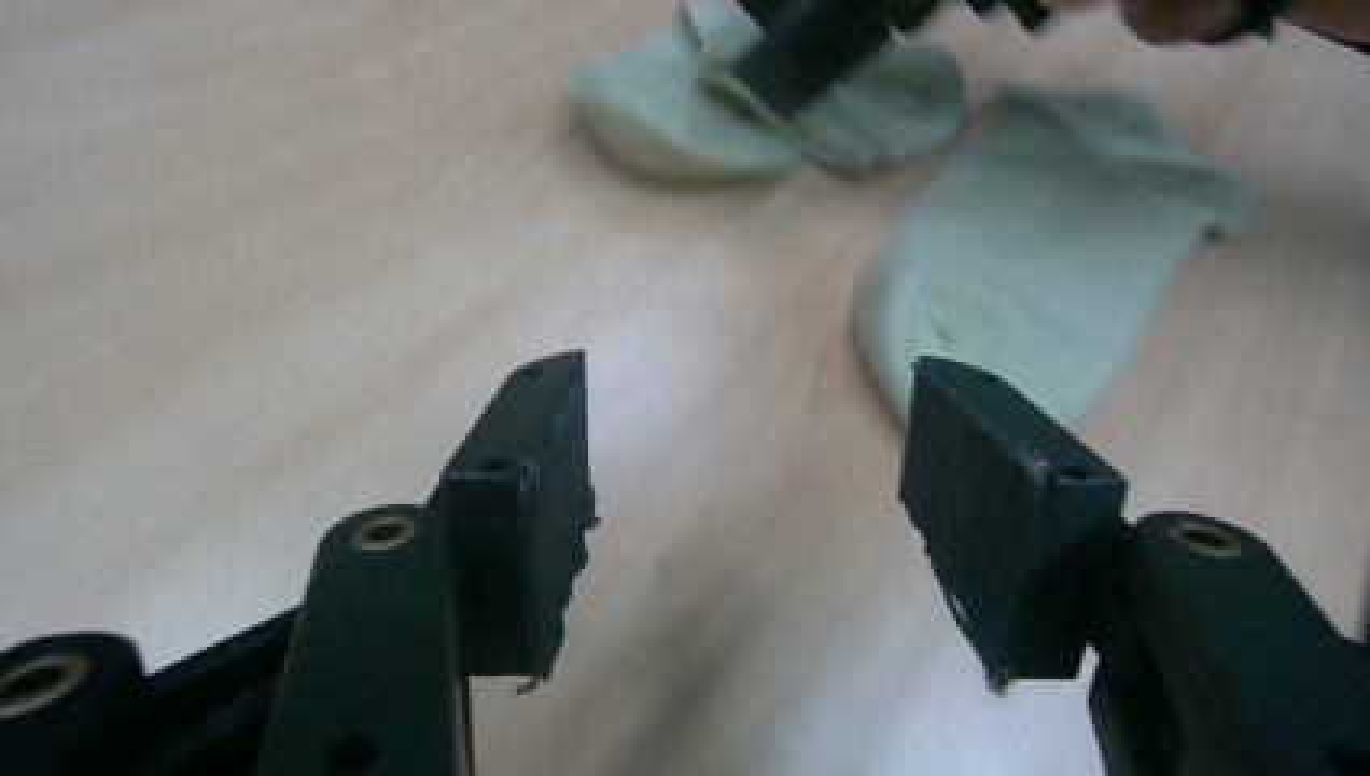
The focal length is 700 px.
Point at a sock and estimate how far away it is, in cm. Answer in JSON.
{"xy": [1016, 282], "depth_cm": 20.7}
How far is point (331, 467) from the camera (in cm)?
15.3
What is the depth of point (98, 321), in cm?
16.8
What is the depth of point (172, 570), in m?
0.136
